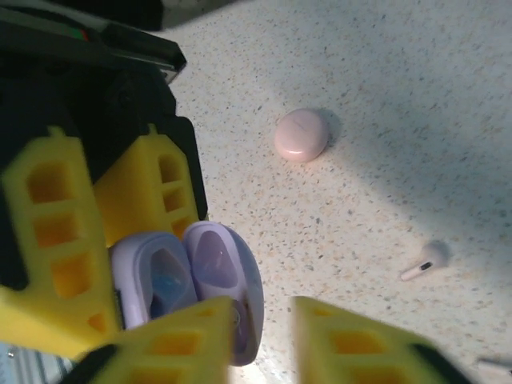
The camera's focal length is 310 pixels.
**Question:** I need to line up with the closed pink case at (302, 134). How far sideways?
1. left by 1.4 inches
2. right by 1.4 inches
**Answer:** 2

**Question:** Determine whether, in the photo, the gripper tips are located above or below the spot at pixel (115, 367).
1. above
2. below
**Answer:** 1

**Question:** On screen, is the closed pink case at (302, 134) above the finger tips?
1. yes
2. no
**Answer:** 1

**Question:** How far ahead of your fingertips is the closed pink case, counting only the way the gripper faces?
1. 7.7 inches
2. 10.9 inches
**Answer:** 1

